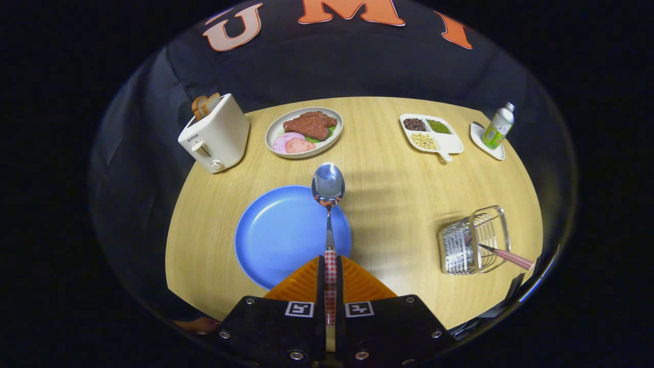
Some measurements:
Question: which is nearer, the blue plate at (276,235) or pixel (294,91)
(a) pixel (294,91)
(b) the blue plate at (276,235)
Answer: b

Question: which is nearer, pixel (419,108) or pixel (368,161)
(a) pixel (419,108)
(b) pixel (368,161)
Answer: b

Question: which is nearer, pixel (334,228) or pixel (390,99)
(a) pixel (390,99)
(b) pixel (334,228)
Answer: b

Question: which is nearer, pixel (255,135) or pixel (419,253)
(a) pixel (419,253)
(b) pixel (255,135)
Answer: a

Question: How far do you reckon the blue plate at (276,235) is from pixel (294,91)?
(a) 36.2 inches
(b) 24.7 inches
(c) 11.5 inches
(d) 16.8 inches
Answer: b

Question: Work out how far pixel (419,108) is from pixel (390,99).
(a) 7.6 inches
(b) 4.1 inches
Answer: b

